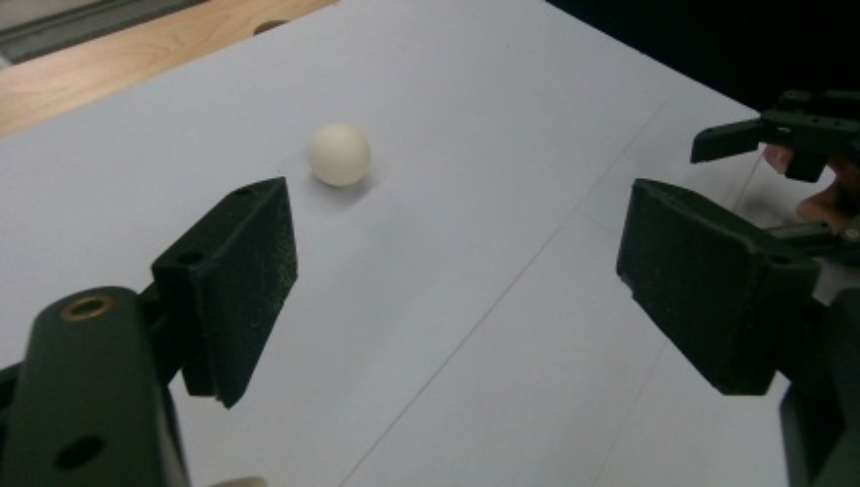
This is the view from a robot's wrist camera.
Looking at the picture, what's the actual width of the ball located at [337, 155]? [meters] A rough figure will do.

0.04 m.

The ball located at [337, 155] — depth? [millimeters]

267 mm.

